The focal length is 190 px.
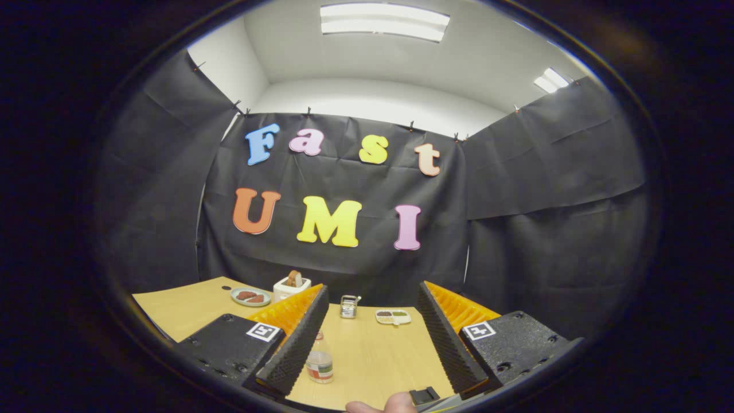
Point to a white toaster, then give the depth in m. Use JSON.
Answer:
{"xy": [286, 291], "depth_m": 0.580}

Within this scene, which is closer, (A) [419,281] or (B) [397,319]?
(B) [397,319]

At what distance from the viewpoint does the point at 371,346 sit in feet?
1.573

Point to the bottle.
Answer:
(319,359)

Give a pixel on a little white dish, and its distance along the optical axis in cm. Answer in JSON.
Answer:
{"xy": [393, 316], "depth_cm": 72.7}

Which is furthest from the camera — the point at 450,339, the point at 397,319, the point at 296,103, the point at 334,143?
the point at 296,103

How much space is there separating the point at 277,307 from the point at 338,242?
0.926 metres

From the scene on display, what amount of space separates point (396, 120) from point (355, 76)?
132.6 cm

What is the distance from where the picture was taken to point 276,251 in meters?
0.949

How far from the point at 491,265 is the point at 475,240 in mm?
228

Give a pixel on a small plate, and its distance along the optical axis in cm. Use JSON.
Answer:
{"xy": [250, 297], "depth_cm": 65.2}

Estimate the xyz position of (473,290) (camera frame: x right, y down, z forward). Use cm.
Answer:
(60.3, 52.1, 91.2)

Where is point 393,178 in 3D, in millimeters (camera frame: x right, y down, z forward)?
(134, -253, 1156)

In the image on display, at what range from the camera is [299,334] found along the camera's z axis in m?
0.075

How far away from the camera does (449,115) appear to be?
5.532 feet

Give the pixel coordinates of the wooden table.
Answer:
(189,312)

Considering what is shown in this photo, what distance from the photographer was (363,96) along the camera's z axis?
167.6 cm

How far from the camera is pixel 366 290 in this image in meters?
0.956

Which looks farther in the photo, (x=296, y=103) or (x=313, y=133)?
(x=296, y=103)

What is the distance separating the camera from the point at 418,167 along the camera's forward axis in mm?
1191

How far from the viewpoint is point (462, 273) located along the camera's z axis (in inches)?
40.52

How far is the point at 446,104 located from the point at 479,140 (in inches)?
42.61
